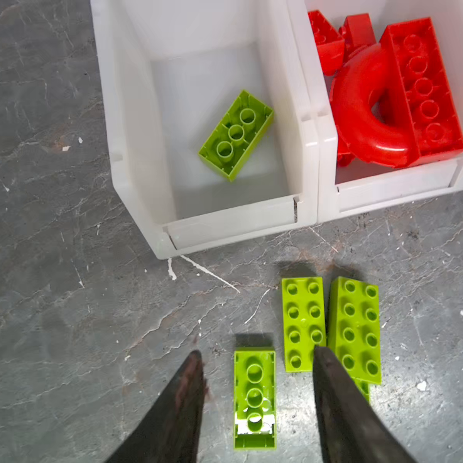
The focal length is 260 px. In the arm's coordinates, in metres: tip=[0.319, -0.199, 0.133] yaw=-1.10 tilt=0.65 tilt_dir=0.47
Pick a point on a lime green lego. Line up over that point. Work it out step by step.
Lime green lego: at (355, 296)
Where the gripper would land: (257, 314)
Gap right in the image ~ 0.073 m
Gap up in the image ~ 0.016 m
Image right, in the arm's axes = (cos(yaw), sin(yaw)) = (cos(-1.10), sin(-1.10)) = (0.454, -0.891)
Image up, in the arm's axes = (-sin(yaw), cos(yaw)) = (0.891, 0.454)
Move = gap right * image right + gap up * image up = 0.073 * (0.454, -0.891) + 0.016 * (0.891, 0.454) = (0.047, -0.058) m
Target = tip + move = (0.319, -0.199) + (0.047, -0.058) = (0.366, -0.257) m
Distance to move = sqrt(0.047**2 + (-0.058)**2) = 0.075 m
Lined up before the move (within 0.02 m)? 0.075 >= 0.02, so no
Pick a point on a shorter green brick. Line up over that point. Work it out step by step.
Shorter green brick: at (303, 317)
Where the gripper would land: (257, 314)
Gap right in the image ~ 0.034 m
Gap up in the image ~ 0.001 m
Image right, in the arm's axes = (cos(yaw), sin(yaw)) = (cos(-1.10), sin(-1.10)) = (0.454, -0.891)
Image up, in the arm's axes = (-sin(yaw), cos(yaw)) = (0.891, 0.454)
Move = gap right * image right + gap up * image up = 0.034 * (0.454, -0.891) + 0.001 * (0.891, 0.454) = (0.016, -0.030) m
Target = tip + move = (0.319, -0.199) + (0.016, -0.030) = (0.335, -0.229) m
Distance to move = sqrt(0.016**2 + (-0.030)**2) = 0.034 m
Lined up before the move (within 0.02 m)? 0.034 >= 0.02, so no
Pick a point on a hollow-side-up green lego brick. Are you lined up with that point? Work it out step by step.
Hollow-side-up green lego brick: at (236, 136)
Where the gripper would land: (257, 314)
Gap right in the image ~ -0.018 m
Gap up in the image ~ 0.138 m
Image right, in the arm's axes = (cos(yaw), sin(yaw)) = (cos(-1.10), sin(-1.10)) = (0.454, -0.891)
Image up, in the arm's axes = (-sin(yaw), cos(yaw)) = (0.891, 0.454)
Move = gap right * image right + gap up * image up = -0.018 * (0.454, -0.891) + 0.138 * (0.891, 0.454) = (0.115, 0.079) m
Target = tip + move = (0.319, -0.199) + (0.115, 0.079) = (0.434, -0.120) m
Distance to move = sqrt(0.115**2 + 0.079**2) = 0.140 m
Lined up (within 0.02 m)? 0.140 >= 0.02, so no
